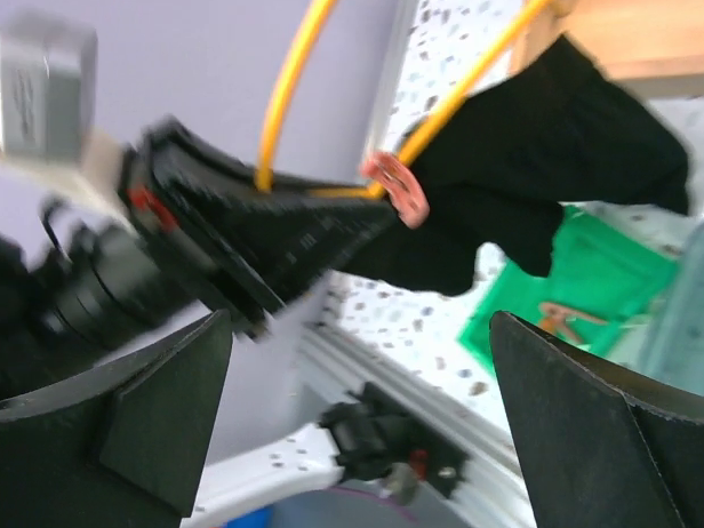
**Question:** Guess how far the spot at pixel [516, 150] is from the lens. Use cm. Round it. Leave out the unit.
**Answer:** 24

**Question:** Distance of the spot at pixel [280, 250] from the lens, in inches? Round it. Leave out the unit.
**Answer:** 9

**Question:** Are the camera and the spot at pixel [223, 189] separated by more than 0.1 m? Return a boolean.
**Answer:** true

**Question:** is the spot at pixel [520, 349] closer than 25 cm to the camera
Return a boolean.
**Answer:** true

